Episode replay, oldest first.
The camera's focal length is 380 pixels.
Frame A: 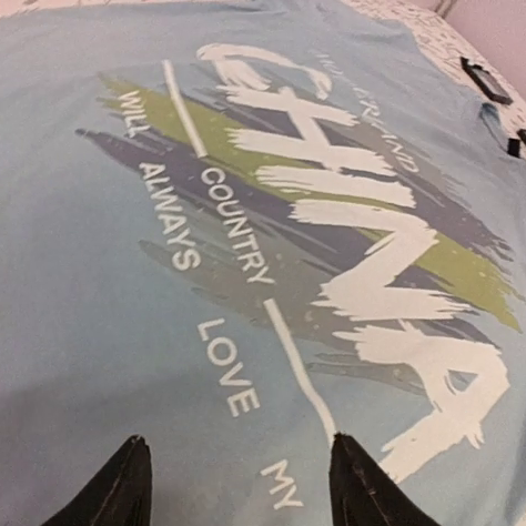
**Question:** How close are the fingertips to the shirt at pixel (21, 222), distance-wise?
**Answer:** 143 millimeters

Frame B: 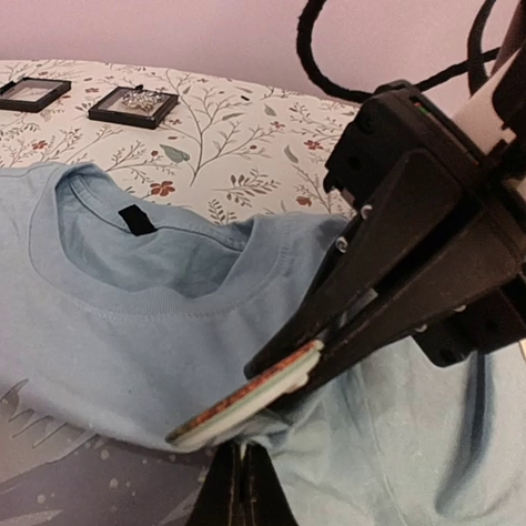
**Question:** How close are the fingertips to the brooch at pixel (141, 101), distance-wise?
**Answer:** 329 millimeters

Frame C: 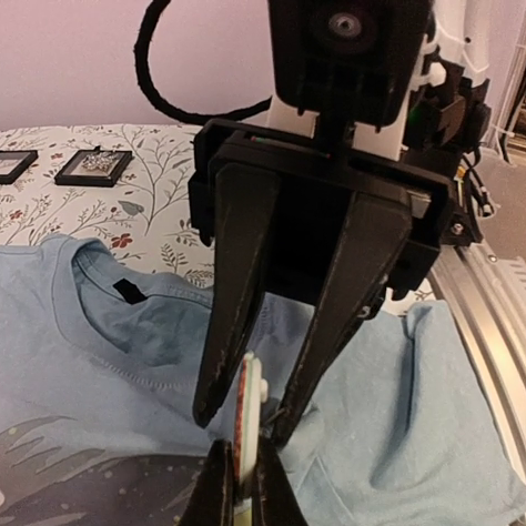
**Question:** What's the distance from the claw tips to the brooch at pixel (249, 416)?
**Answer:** 16 millimeters

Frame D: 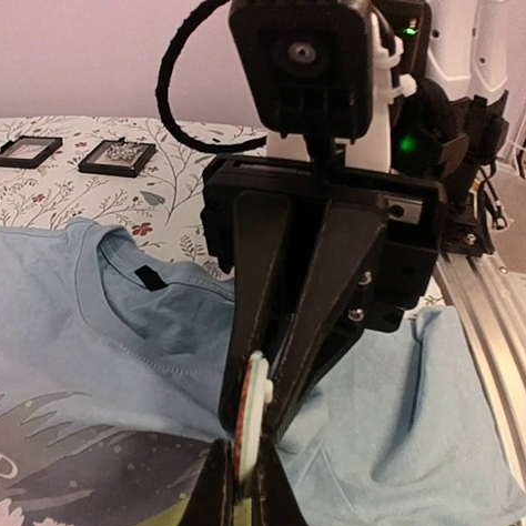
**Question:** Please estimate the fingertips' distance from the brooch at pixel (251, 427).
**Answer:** 19 millimeters

